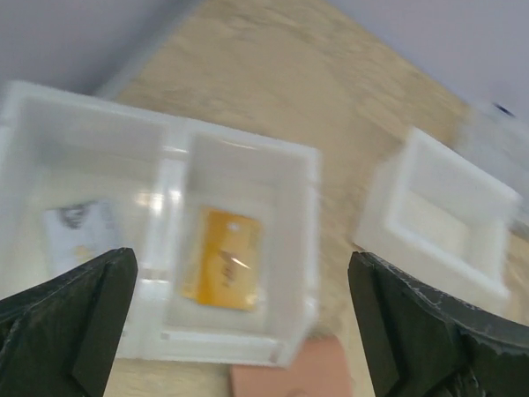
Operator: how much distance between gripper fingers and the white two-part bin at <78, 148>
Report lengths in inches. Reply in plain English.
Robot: Estimated at 9.8 inches.
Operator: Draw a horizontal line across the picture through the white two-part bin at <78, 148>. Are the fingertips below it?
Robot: Yes.
